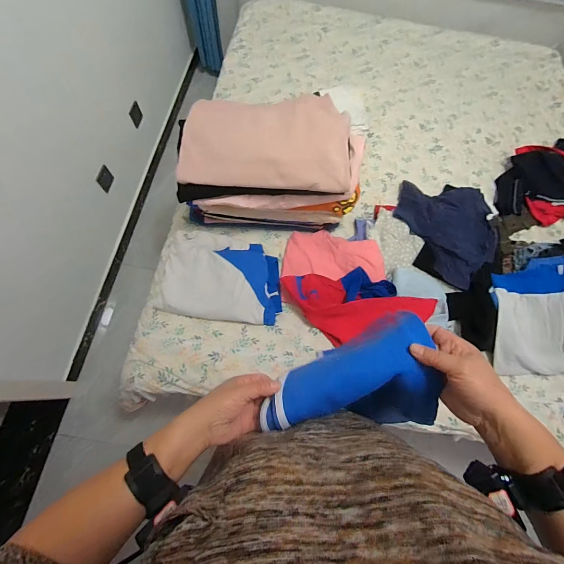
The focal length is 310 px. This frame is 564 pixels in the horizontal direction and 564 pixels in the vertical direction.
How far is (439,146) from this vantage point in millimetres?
1273

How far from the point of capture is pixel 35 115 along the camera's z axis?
1.126 m

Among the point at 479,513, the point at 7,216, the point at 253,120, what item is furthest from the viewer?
the point at 7,216

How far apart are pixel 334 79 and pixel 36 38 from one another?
111.6 cm

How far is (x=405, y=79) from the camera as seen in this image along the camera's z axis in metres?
1.390

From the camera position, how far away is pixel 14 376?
113.1 cm

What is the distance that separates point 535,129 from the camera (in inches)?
52.48

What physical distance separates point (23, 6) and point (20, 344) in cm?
112.9

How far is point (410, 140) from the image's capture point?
4.194 ft

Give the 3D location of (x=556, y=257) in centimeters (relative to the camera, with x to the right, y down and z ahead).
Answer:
(90.3, -8.1, 101.7)

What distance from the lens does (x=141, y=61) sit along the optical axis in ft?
4.953

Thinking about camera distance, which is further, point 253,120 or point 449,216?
point 449,216

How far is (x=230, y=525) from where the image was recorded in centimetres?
22.8

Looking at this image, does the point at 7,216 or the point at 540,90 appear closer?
the point at 7,216

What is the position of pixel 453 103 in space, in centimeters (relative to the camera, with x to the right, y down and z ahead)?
(74.7, -78.1, 134.8)

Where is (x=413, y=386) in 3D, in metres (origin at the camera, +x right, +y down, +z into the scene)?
(0.167, 0.133, 0.392)

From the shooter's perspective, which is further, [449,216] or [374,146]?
[374,146]

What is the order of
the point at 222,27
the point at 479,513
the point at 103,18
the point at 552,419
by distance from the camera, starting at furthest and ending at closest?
the point at 222,27
the point at 103,18
the point at 552,419
the point at 479,513

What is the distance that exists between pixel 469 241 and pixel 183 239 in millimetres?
957

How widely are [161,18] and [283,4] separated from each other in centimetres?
62.0

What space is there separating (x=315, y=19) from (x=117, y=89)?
982mm

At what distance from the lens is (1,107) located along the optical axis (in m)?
1.001

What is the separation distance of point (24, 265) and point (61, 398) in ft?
2.049
